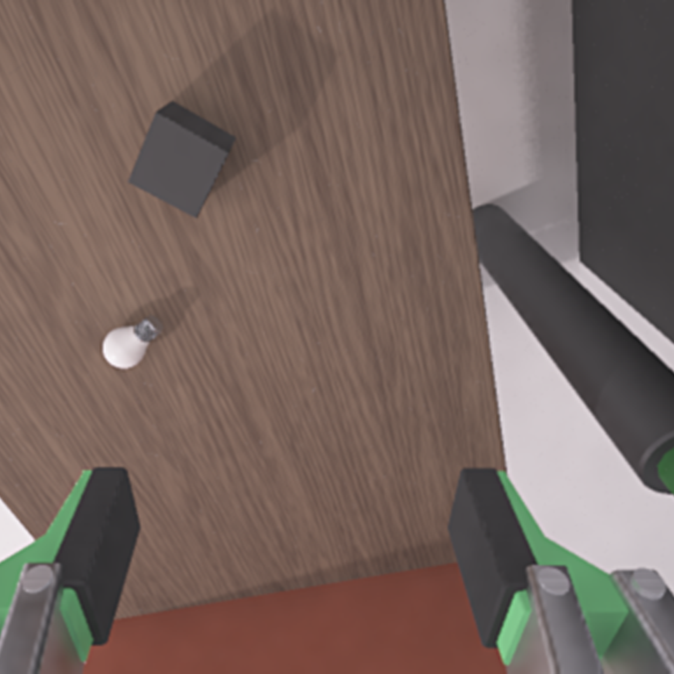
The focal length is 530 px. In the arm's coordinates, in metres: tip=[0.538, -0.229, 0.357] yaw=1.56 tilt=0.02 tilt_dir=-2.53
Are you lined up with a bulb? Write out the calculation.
Bulb: at (130, 341)
Spot straight below the gripper: (297, 162)
Gap right in the picture: about -0.132 m
Gap up in the picture: about -0.133 m
Picture right, in the arm's axes = (cos(yaw), sin(yaw)) = (cos(1.56), sin(1.56)) = (0.011, 1.000)
Picture up, in the arm's axes = (-sin(yaw), cos(yaw)) = (-1.000, 0.011)
Move = gap right * picture right + gap up * picture up = -0.132 * (0.011, 1.000) + (-0.133) * (-1.000, 0.011) = (0.132, -0.133) m
Goal = tip + move = (0.538, -0.229) + (0.132, -0.133) = (0.670, -0.362) m
Distance to move = sqrt(0.132^2 + (-0.133)^2) = 0.187 m
Lined up (within 0.02 m)? 0.187 >= 0.02, so no
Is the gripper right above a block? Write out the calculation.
Block: at (181, 158)
Spot straight below the gripper: (297, 162)
Gap right in the picture: about -0.071 m
Gap up in the picture: about 0.013 m
Picture right, in the arm's axes = (cos(yaw), sin(yaw)) = (cos(1.56), sin(1.56)) = (0.011, 1.000)
Picture up, in the arm's axes = (-sin(yaw), cos(yaw)) = (-1.000, 0.011)
Move = gap right * picture right + gap up * picture up = -0.071 * (0.011, 1.000) + 0.013 * (-1.000, 0.011) = (-0.014, -0.071) m
Goal = tip + move = (0.538, -0.229) + (-0.014, -0.071) = (0.524, -0.300) m
Distance to move = sqrt((-0.014)^2 + (-0.071)^2) = 0.072 m
Lined up (within 0.02 m)? 0.072 >= 0.02, so no
